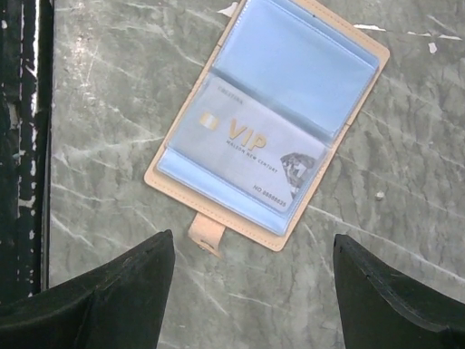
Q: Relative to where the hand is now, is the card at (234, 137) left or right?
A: left
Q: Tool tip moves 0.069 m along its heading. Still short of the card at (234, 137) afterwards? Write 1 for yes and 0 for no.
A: 1
